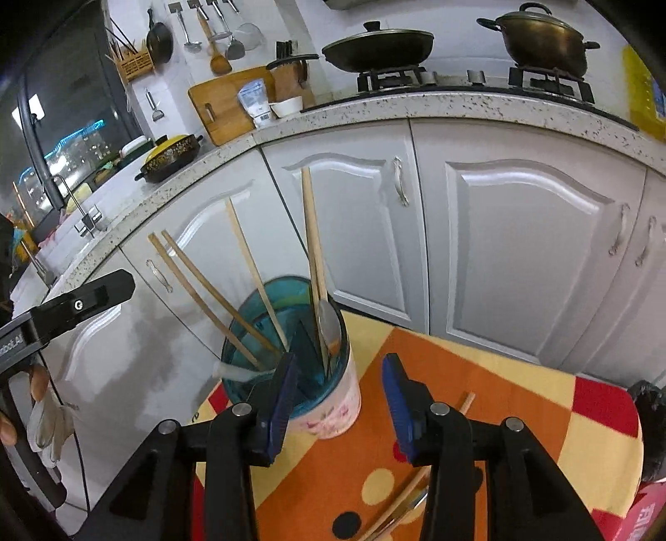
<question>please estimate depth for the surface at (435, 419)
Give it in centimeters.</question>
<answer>7.2 cm</answer>
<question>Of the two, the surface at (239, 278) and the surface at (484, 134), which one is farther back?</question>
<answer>the surface at (239, 278)</answer>
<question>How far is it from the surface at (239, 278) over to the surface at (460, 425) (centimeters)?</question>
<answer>74.0 cm</answer>
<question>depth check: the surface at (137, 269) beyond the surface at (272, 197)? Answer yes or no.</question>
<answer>no</answer>
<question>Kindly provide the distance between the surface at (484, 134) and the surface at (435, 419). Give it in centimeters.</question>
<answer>42.6 cm</answer>
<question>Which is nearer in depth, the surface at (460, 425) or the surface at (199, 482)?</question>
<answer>the surface at (460, 425)</answer>
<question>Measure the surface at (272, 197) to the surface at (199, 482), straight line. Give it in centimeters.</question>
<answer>73.4 cm</answer>
